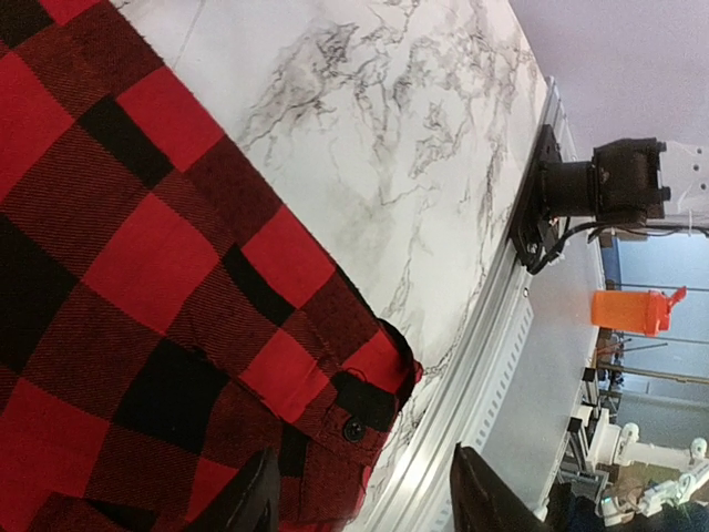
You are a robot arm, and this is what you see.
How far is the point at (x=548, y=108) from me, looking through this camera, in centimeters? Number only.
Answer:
42.7
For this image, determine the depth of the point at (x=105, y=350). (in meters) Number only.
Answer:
0.106
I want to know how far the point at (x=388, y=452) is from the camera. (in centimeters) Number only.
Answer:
22.7
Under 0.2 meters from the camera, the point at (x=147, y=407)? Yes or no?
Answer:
Yes.
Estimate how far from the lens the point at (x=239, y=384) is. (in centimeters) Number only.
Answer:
14.3
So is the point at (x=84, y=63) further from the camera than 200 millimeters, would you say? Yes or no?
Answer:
No.
